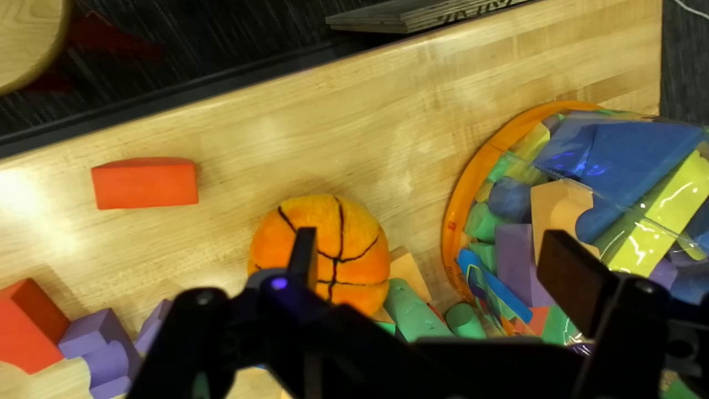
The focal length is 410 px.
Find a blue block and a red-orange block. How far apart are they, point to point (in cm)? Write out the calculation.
Blue block: at (638, 148), depth ≈ 37.1 cm
Red-orange block: at (33, 320), depth ≈ 35.9 cm
Gap in the image plane ≈ 56.4 cm
Depth gap = 37.1 - 35.9 = 1.2 cm
Distance = √(gap in the image plane² + depth gap²) = √(56.4² + 1.2²) = 56.4 cm
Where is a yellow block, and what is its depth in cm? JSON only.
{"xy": [636, 241], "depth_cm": 36.7}
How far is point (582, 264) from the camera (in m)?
0.130
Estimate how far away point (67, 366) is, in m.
0.416
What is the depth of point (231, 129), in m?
0.386
